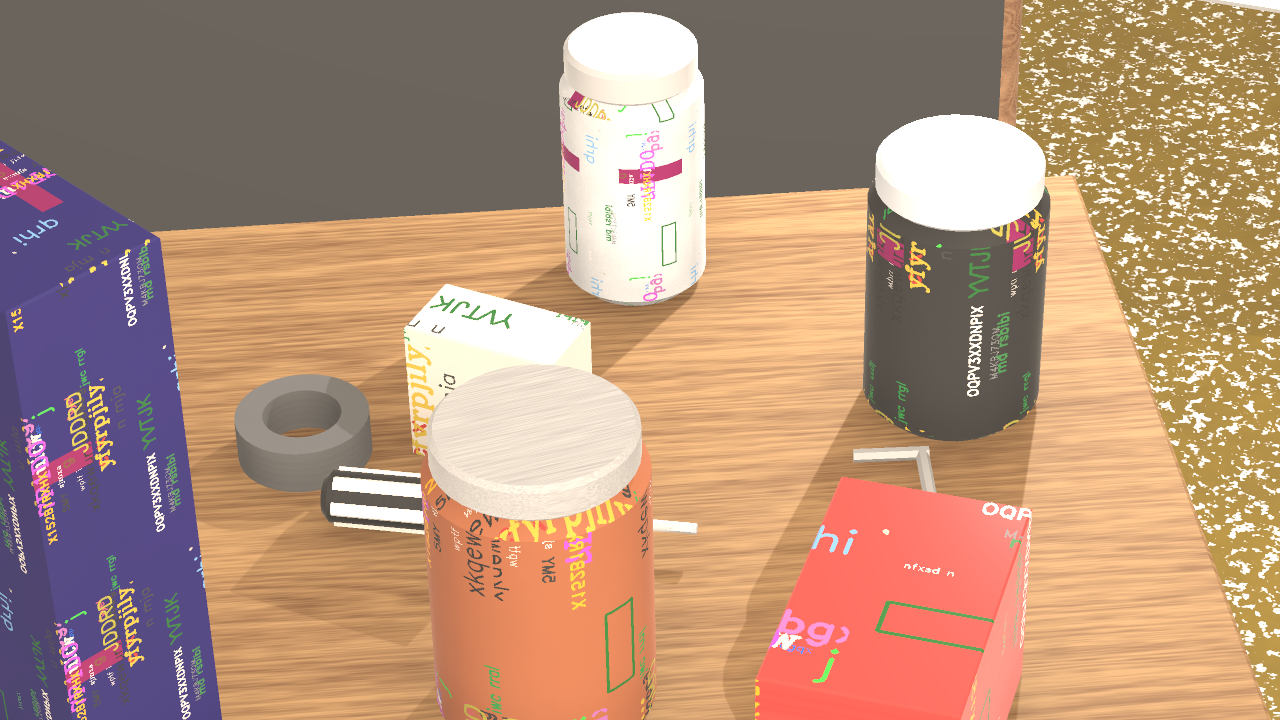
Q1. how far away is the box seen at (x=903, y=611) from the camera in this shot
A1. 3.6ft

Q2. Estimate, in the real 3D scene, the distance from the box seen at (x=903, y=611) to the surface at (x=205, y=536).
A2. 1.0ft

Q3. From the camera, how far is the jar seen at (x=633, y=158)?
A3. 4.4ft

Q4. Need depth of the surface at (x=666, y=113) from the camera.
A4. 4.3ft

